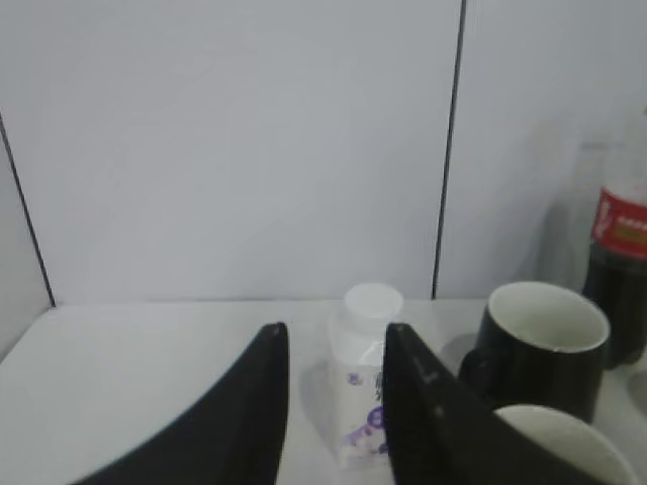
> What distance lies between the bottle at (617, 275) and the tips of the gripper? I need it in centimeters.
roughly 35.6 cm
